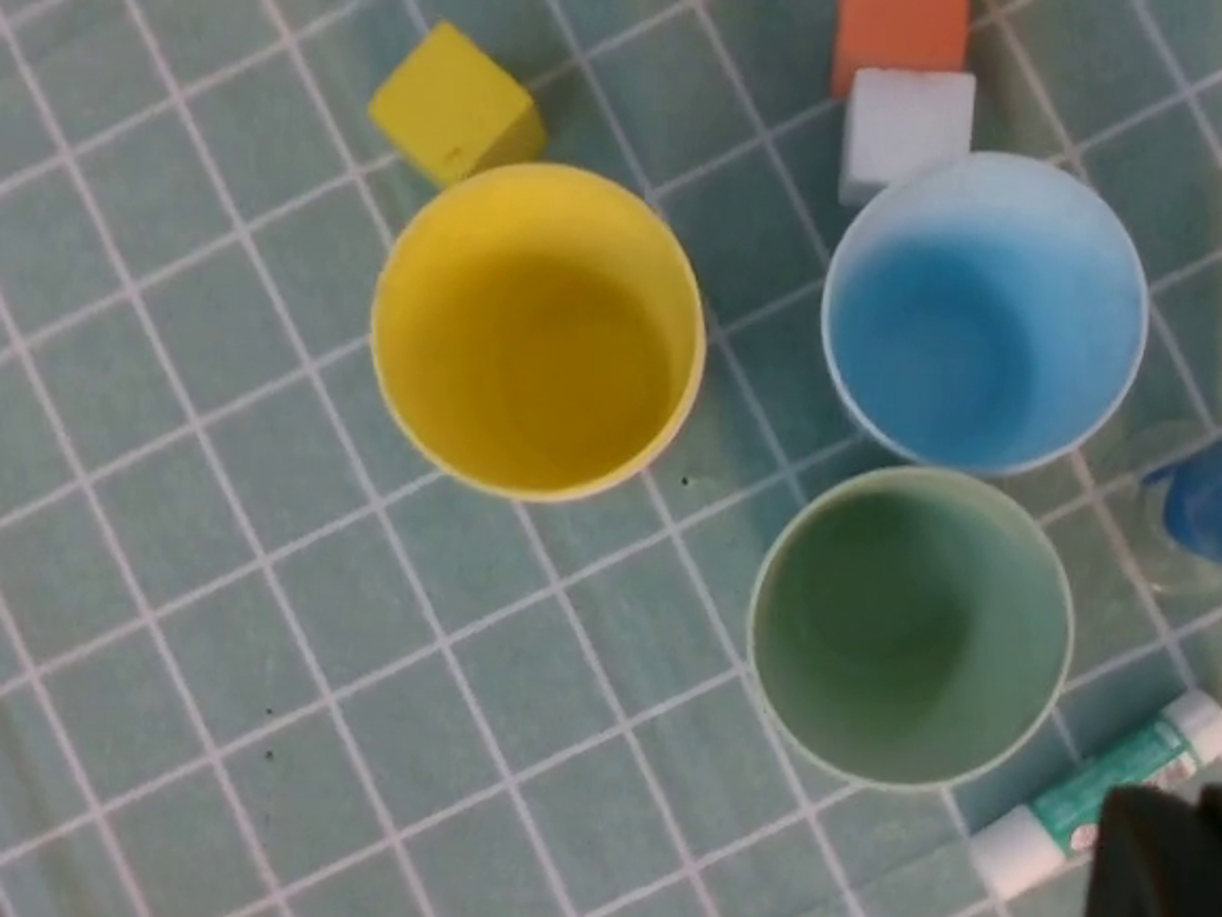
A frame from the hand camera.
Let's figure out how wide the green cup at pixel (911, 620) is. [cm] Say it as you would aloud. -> eight centimetres
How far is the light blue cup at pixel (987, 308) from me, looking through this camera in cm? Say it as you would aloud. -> thirty-seven centimetres
